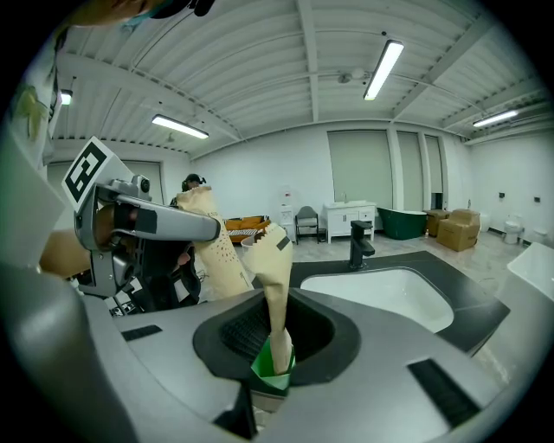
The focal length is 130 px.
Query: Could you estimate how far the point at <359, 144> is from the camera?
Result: About 106.4 in
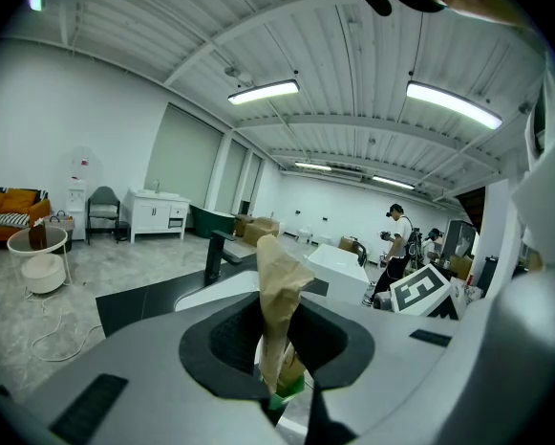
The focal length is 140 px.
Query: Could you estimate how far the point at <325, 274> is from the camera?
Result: About 63.8 in
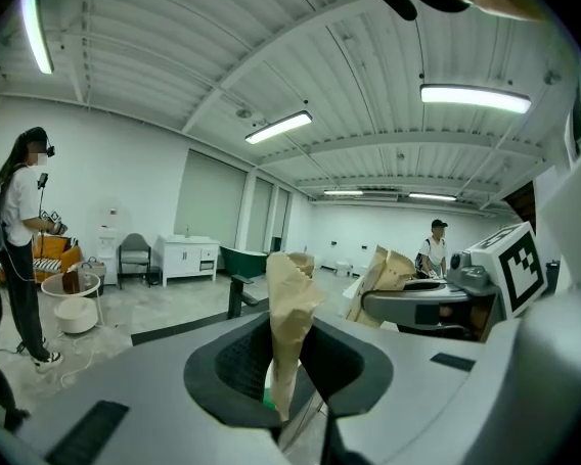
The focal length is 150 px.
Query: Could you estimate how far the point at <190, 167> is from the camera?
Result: About 109.7 in
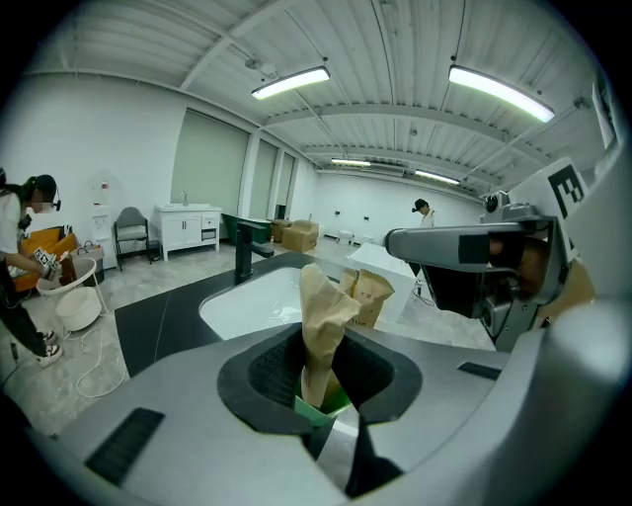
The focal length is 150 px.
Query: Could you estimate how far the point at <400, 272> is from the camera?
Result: About 60.6 in
